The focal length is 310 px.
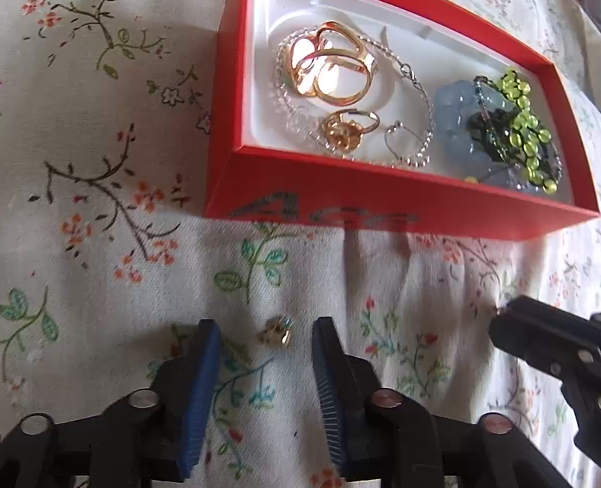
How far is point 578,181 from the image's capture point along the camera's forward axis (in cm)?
14.9

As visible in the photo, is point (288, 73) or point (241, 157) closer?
point (241, 157)

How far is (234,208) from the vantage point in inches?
4.62

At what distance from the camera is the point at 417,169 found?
122 millimetres

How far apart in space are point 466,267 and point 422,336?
42mm

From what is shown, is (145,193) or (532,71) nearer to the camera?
(145,193)

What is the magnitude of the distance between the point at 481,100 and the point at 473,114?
10 millimetres

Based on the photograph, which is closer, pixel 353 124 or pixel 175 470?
pixel 175 470

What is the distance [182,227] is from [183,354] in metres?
0.044

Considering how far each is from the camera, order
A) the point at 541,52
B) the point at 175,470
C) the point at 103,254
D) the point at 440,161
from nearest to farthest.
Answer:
the point at 175,470, the point at 103,254, the point at 440,161, the point at 541,52

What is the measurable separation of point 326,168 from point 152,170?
0.221ft

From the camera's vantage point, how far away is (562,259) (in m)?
0.212

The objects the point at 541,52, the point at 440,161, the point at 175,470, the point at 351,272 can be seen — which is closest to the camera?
the point at 175,470

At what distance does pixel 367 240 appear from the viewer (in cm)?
15.2

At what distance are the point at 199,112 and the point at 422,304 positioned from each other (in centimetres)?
12.5

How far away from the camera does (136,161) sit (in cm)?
11.7

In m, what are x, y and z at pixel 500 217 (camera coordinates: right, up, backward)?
(0.084, 0.010, -0.136)

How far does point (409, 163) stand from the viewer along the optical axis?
121 mm

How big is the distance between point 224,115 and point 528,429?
220mm

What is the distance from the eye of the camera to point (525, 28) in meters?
0.335

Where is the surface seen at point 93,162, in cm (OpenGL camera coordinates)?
(-7.2, 2.8, -10.9)

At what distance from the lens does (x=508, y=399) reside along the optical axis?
160 mm

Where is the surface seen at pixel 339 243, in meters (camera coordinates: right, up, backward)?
(0.016, 0.000, -0.148)
